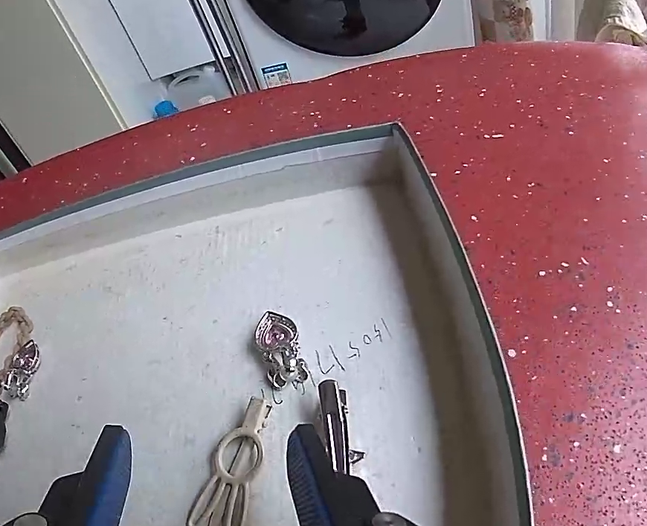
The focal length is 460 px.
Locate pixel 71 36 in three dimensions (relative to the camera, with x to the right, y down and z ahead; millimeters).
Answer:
(-441, -453, 701)

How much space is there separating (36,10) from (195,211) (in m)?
0.736

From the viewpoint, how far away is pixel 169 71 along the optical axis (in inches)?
43.31

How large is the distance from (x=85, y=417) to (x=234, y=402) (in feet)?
0.239

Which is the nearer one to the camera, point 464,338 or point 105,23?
point 464,338

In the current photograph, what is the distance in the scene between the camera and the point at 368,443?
0.509ft

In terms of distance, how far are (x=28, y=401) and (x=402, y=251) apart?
0.200m

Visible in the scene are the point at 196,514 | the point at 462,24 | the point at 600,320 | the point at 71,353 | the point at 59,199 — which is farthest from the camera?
the point at 462,24

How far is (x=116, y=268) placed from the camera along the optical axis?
0.239 metres

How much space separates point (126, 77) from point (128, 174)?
2.584 ft

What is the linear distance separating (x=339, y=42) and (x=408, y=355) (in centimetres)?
105.8

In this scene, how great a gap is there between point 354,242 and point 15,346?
19.2 centimetres

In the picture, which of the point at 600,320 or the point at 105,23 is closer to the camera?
the point at 600,320

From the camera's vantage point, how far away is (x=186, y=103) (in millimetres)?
1112

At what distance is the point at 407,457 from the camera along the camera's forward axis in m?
0.149

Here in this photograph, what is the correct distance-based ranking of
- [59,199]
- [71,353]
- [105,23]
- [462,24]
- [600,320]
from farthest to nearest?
[462,24] → [105,23] → [59,199] → [71,353] → [600,320]

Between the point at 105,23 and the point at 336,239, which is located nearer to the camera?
the point at 336,239

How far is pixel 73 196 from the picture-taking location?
31.8 centimetres

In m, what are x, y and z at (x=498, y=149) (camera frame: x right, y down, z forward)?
(0.108, -0.069, 0.257)

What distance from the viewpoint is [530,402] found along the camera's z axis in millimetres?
159

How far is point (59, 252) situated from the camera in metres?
0.255

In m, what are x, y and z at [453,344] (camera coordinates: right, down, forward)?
(0.052, 0.030, 0.173)

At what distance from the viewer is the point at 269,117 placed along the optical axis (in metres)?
0.323
